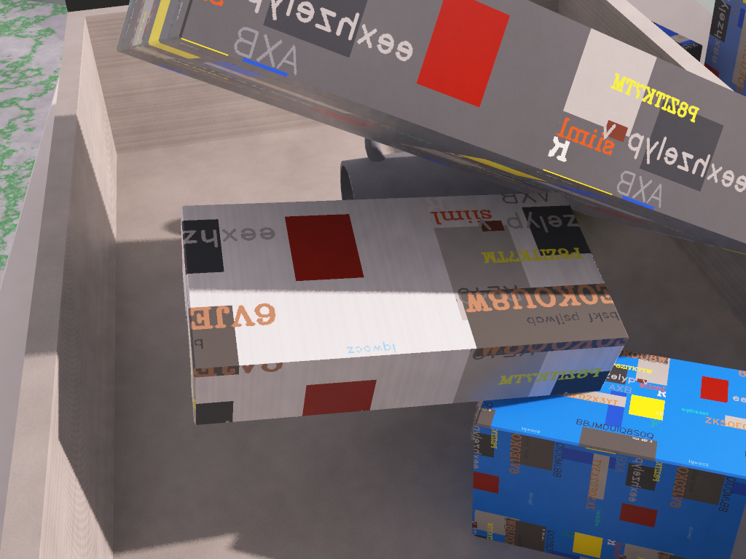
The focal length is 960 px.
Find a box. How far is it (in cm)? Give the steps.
Pixel: (390, 304)
Opposite edges: (185, 315), (605, 284)
Apparent span = sqrt((605 - 185)**2 + (315 - 284)**2) = 421 px
Physical span ~ 18.1 cm
Distance from the camera = focal length * physical span / apparent span = 960 * 18.1 / 421 = 41.3 cm
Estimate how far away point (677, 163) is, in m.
0.385
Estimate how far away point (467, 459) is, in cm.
50.5
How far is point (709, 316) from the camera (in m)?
0.589
